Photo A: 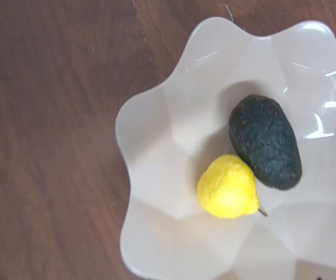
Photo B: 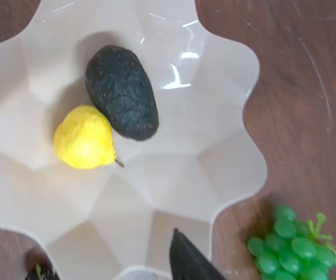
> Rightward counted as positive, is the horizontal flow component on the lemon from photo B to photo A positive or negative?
positive
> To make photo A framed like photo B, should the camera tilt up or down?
down
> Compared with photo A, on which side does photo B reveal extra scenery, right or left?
right
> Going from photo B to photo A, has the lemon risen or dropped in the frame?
dropped
